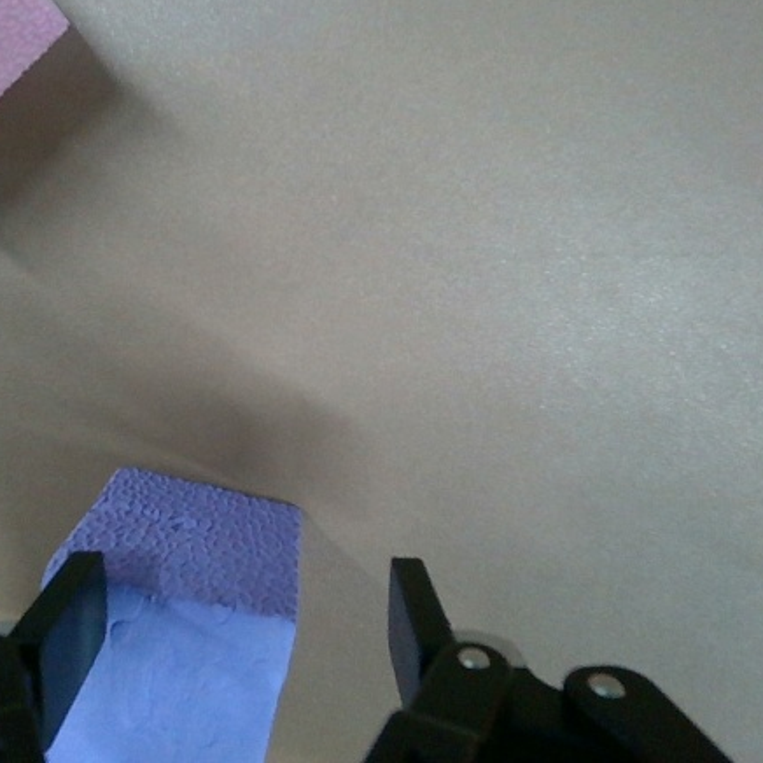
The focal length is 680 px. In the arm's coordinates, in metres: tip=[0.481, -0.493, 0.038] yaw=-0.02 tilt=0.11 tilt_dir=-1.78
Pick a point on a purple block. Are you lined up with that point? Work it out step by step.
Purple block: pixel (184, 622)
Spot straight below the gripper: (246, 606)
Offset right in the image ≈ -0.012 m
Offset up in the image ≈ 0.006 m, after correcting for the viewing angle (in raw pixels, the point is below the landing spot)
Image right, in the arm's axes = (cos(yaw), sin(yaw)) = (cos(-0.02), sin(-0.02)) = (1.000, -0.020)
Image up, in the arm's axes = (-sin(yaw), cos(yaw)) = (0.020, 1.000)
Move = offset right · image right + offset up · image up = -0.012 · (1.000, -0.020) + 0.006 · (0.020, 1.000) = (-0.012, 0.006) m
Goal = tip + move = (0.481, -0.493) + (-0.012, 0.006) = (0.469, -0.487) m
Length of the move = √((-0.012)² + 0.006²) = 0.013 m
Lined up (within 0.02 m)? 0.013 < 0.02, so yes
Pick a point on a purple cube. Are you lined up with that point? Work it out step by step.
Purple cube: pixel (188, 580)
Spot straight below the gripper: (246, 606)
Offset right in the image ≈ -0.013 m
Offset up in the image ≈ 0.012 m
Image right, in the arm's axes = (cos(yaw), sin(yaw)) = (cos(-0.02), sin(-0.02)) = (1.000, -0.020)
Image up, in the arm's axes = (-sin(yaw), cos(yaw)) = (0.020, 1.000)
Move = offset right · image right + offset up · image up = -0.013 · (1.000, -0.020) + 0.012 · (0.020, 1.000) = (-0.013, 0.012) m
Goal = tip + move = (0.481, -0.493) + (-0.013, 0.012) = (0.468, -0.481) m
Length of the move = √((-0.013)² + 0.012²) = 0.018 m
Lined up (within 0.02 m)? 0.018 < 0.02, so yes
